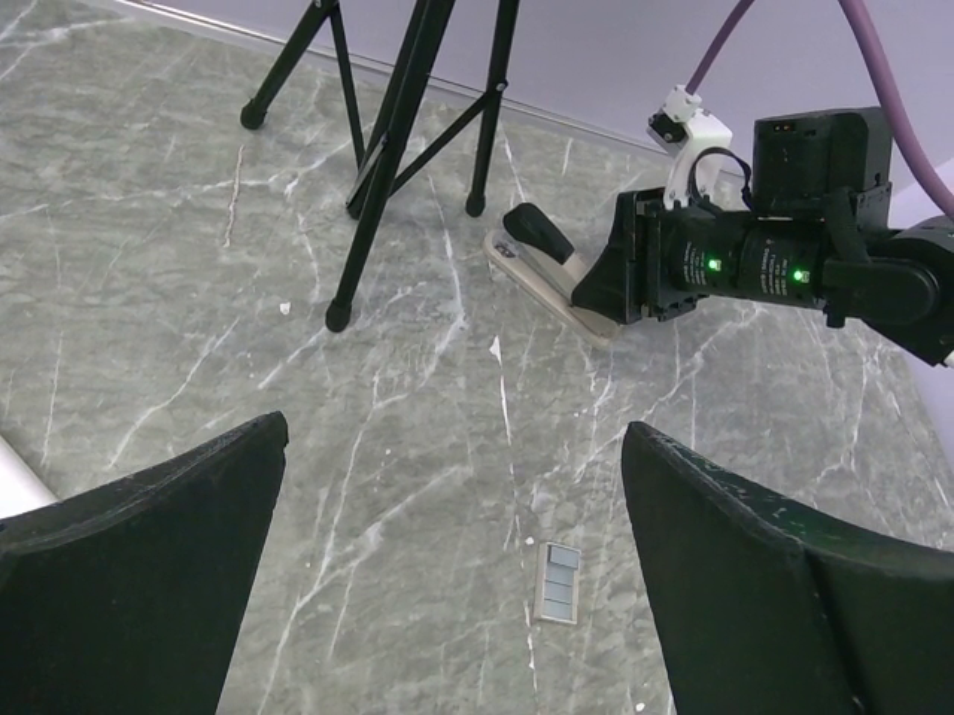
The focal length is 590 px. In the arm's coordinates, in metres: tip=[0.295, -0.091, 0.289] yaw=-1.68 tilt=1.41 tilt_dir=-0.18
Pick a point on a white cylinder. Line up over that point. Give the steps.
White cylinder: at (24, 492)
Where the gripper would land: (293, 580)
Gap right in the picture: about -0.150 m
Gap up in the picture: about 0.029 m
Picture right, in the arm's axes = (cos(yaw), sin(yaw)) = (cos(-1.68), sin(-1.68)) = (-0.109, -0.994)
Picture up, in the arm's axes = (-sin(yaw), cos(yaw)) = (0.994, -0.109)
Move = gap right * picture right + gap up * picture up = -0.150 * (-0.109, -0.994) + 0.029 * (0.994, -0.109) = (0.045, 0.146) m
Target = tip + move = (0.295, -0.091) + (0.045, 0.146) = (0.340, 0.055) m
Length of the move = sqrt(0.045^2 + 0.146^2) = 0.153 m
Lined up before the move (within 0.02 m)? 0.153 >= 0.02, so no
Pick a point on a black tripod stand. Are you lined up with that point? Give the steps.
Black tripod stand: at (379, 179)
Where the gripper would land: (293, 580)
Gap right in the picture: about -0.003 m
Gap up in the picture: about 0.218 m
Picture right, in the arm's axes = (cos(yaw), sin(yaw)) = (cos(-1.68), sin(-1.68)) = (-0.109, -0.994)
Picture up, in the arm's axes = (-sin(yaw), cos(yaw)) = (0.994, -0.109)
Move = gap right * picture right + gap up * picture up = -0.003 * (-0.109, -0.994) + 0.218 * (0.994, -0.109) = (0.217, -0.021) m
Target = tip + move = (0.295, -0.091) + (0.217, -0.021) = (0.512, -0.112) m
Length of the move = sqrt(0.217^2 + (-0.021)^2) = 0.218 m
Lined up (within 0.02 m)? 0.218 >= 0.02, so no
